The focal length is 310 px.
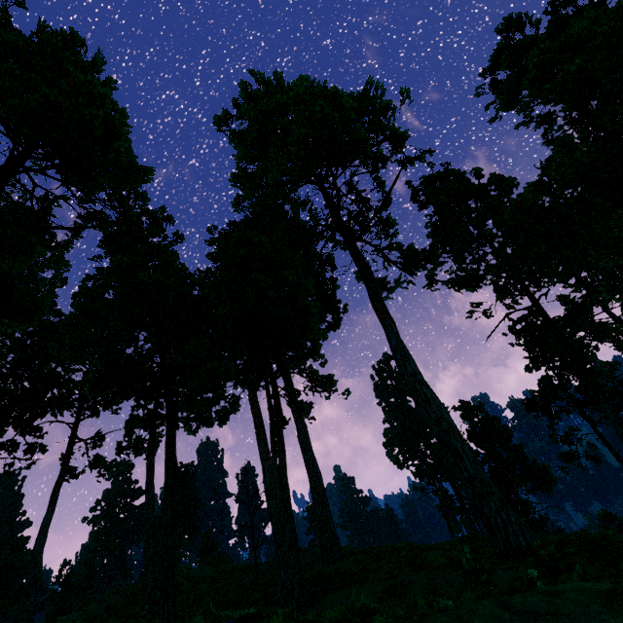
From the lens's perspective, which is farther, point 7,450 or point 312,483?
point 7,450

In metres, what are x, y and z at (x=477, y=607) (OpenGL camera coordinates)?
(2.18, -3.89, -4.09)

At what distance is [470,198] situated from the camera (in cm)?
3006

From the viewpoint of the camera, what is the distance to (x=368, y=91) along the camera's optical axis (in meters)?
20.7

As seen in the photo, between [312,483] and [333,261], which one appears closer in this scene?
[312,483]

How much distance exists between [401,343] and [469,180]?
23.7 meters

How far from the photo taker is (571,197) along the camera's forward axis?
2119 centimetres

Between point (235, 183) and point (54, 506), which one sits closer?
point (235, 183)

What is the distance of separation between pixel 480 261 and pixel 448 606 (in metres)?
27.7

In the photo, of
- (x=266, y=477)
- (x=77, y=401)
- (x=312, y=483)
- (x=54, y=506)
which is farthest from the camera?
(x=77, y=401)

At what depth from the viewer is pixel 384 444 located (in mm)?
59062

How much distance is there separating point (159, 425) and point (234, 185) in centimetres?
2166

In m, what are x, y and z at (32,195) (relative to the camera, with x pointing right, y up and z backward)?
(-13.64, 5.69, -15.23)

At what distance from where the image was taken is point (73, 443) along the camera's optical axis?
1101 inches

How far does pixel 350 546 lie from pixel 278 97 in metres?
34.4

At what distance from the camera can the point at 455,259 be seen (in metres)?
31.2

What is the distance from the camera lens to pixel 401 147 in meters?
23.5

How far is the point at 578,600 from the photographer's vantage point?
14.1 feet

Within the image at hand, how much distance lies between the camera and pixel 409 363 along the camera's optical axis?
15.8 m

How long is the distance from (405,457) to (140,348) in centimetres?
5394

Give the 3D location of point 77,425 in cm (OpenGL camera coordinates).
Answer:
(-2163, -1057, -2878)

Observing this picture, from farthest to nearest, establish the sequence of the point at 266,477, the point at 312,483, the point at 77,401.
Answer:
the point at 77,401
the point at 312,483
the point at 266,477

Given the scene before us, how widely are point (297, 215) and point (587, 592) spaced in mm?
36760
